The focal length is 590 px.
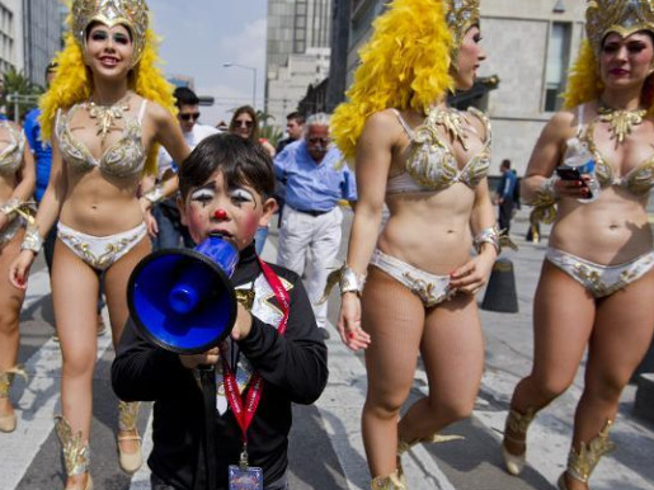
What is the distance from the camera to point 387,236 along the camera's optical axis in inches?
100

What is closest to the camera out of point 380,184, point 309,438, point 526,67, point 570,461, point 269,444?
point 269,444

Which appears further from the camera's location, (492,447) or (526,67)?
(526,67)

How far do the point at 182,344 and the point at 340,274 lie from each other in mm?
1232

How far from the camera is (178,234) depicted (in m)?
5.45

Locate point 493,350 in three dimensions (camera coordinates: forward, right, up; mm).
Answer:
(5392, 1481, -948)

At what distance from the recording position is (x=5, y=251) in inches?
131

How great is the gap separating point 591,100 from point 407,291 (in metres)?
1.53

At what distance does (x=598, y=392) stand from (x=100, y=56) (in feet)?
9.50

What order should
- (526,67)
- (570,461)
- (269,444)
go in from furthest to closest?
(526,67) → (570,461) → (269,444)

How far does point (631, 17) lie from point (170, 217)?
12.7 feet

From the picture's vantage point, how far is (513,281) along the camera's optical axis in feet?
23.2

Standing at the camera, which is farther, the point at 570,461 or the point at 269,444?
the point at 570,461

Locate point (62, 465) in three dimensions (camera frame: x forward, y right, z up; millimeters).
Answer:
(3012, -1387, -1156)

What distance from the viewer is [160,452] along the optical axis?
1.64 m

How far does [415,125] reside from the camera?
254cm

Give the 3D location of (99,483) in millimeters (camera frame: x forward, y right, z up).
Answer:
(2877, -1135, -1188)

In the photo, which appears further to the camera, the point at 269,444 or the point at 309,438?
the point at 309,438

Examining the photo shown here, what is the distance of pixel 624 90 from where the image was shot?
9.48 ft

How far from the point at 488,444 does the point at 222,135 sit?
2713 mm

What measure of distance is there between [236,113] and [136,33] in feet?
9.60

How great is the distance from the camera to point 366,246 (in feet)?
8.02

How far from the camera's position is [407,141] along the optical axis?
2.49m
